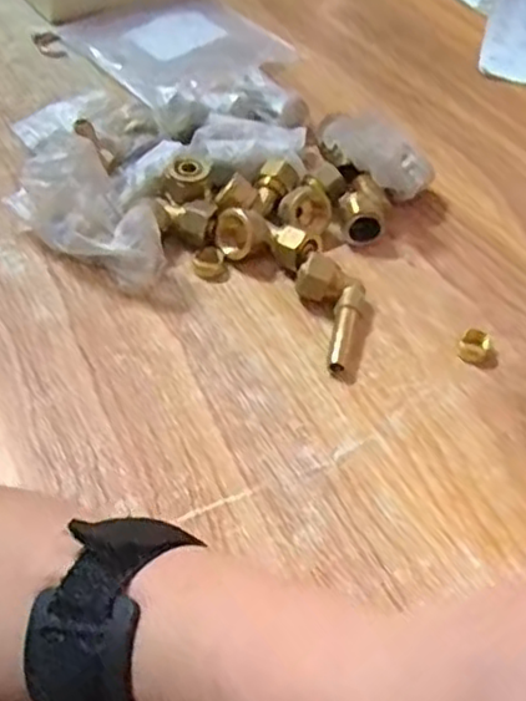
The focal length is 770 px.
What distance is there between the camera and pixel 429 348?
0.398m

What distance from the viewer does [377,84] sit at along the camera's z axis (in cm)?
58.2

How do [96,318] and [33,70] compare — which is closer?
[96,318]

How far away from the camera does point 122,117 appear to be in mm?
468

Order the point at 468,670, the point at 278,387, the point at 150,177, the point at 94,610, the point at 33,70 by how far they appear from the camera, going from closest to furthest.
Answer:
the point at 468,670 < the point at 94,610 < the point at 278,387 < the point at 150,177 < the point at 33,70

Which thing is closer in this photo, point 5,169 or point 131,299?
point 131,299

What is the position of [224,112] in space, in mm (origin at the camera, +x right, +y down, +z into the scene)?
(-24, -151, 485)

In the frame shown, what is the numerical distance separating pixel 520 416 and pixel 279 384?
115mm

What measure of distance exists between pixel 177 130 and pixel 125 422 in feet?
0.725

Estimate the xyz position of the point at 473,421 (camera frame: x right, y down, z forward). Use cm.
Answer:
(9.9, 3.3, 36.6)

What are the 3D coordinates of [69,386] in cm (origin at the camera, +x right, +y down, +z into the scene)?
(-9.2, 1.7, 36.6)

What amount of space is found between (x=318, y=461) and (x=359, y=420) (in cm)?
3.1

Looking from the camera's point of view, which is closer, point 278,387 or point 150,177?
point 278,387

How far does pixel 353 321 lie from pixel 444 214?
0.121 meters

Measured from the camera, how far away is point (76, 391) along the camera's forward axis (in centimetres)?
36.3

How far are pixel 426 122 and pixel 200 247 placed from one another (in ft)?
0.748

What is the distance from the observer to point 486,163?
520mm

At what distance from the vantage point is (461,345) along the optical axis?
39.8 centimetres

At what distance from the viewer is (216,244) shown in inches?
16.57

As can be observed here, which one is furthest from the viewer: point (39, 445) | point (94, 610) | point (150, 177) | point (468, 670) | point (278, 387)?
point (150, 177)

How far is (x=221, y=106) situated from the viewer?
1.602 ft

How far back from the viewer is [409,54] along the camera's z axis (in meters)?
0.620

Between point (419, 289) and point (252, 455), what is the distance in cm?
14.4
